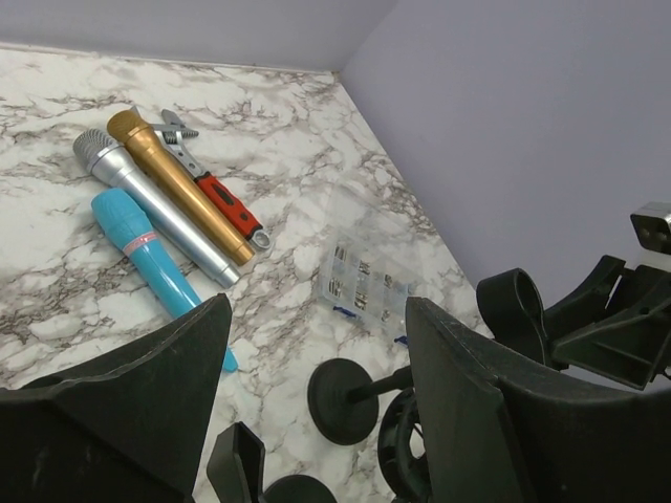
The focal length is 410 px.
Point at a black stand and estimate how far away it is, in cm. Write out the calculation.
Pixel: (343, 403)
Endpoints: (353, 443), (362, 368)
Span in pixels = sqrt((362 - 353)**2 + (443 - 368)**2) = 76 px
Real span ~ 9.6 cm
Depth = focal length * real span / span in pixels = 410 * 9.6 / 76 = 51.8 cm
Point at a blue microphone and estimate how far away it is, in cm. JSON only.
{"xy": [124, 222], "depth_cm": 42.5}
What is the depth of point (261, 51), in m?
0.756
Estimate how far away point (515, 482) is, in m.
0.066
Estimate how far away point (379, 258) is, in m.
0.714
